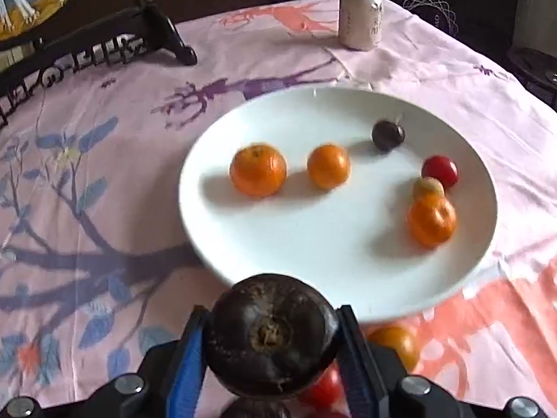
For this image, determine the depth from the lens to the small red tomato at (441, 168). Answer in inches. 11.2 inches
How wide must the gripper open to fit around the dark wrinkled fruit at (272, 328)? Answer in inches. 1.5 inches
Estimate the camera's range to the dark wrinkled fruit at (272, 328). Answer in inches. 4.2 inches
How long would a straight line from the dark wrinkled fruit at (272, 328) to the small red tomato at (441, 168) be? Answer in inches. 9.4 inches
